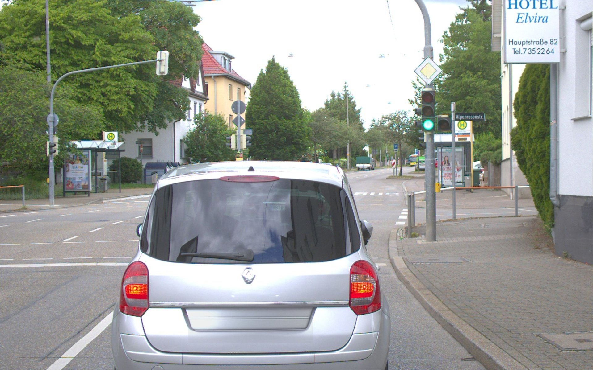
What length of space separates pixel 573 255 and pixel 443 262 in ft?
6.38

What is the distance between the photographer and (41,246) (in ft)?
70.6

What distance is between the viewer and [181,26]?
69132 millimetres

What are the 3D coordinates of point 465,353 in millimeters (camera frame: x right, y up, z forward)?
(1433, -1435, 8855)

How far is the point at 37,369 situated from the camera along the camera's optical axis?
26.4 feet

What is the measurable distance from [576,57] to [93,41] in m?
49.1

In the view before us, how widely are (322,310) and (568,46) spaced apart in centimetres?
1079

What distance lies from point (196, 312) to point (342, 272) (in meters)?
0.84

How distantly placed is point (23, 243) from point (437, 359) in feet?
51.3

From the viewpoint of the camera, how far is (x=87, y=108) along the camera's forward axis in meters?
51.2

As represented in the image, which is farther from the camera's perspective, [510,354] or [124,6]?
[124,6]

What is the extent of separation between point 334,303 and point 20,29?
6031 centimetres

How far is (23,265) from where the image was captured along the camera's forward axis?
1703 cm

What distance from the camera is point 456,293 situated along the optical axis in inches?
478

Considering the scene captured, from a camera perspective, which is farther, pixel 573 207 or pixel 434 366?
pixel 573 207

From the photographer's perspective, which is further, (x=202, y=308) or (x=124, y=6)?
(x=124, y=6)

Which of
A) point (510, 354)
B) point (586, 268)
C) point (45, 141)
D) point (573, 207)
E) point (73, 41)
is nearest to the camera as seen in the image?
point (510, 354)

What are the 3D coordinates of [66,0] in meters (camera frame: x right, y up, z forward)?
(-13.69, 10.79, 63.47)

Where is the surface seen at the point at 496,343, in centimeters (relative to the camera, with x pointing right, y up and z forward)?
(166, -132, 867)

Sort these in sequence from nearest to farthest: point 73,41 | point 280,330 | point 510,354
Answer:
point 280,330 → point 510,354 → point 73,41

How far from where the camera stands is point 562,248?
17774 millimetres

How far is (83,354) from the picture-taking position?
8.70 metres

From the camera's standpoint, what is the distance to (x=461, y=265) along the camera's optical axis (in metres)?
15.5
